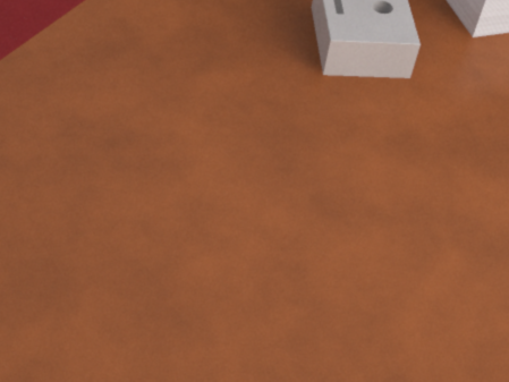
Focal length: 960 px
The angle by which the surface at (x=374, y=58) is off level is 90°.
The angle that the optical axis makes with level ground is 48°.
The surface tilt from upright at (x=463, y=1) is 0°.
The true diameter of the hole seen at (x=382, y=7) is 0.7 inches.
